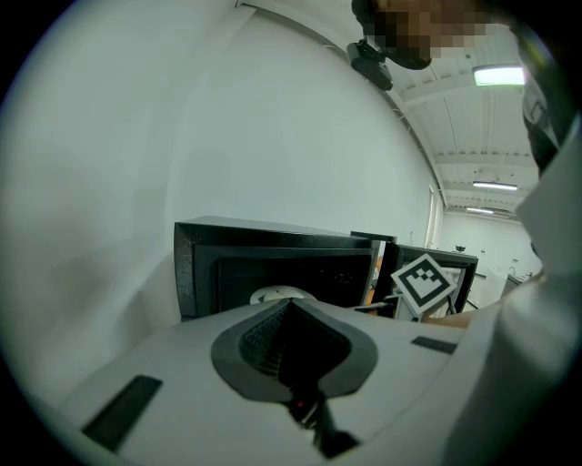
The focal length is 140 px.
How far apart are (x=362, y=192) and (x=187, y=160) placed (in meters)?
1.12

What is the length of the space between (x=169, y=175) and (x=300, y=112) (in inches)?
29.91

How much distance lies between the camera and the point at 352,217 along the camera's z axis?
0.96 m

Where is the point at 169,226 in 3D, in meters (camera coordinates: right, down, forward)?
(-0.498, -0.025, 0.454)

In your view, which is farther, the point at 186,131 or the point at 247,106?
the point at 247,106

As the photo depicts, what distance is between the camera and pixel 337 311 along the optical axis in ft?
0.27

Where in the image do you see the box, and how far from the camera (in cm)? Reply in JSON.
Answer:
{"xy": [272, 265], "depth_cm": 51.2}

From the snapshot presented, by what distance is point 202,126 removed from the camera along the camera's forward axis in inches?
17.61

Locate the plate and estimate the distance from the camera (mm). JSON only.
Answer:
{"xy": [278, 294], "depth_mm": 293}

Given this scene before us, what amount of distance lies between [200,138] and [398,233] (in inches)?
79.39

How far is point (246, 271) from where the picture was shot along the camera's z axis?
471 millimetres

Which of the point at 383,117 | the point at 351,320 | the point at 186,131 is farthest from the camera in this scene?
the point at 383,117

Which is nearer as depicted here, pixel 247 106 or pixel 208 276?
pixel 208 276

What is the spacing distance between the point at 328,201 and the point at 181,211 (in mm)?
782

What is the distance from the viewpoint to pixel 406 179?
141.4 centimetres

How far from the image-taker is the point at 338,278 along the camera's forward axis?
31.4cm

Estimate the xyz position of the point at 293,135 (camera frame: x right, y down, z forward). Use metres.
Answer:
(0.010, -0.531, 0.659)

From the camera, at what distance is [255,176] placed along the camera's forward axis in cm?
60.4

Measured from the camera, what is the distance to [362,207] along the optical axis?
39.69 inches
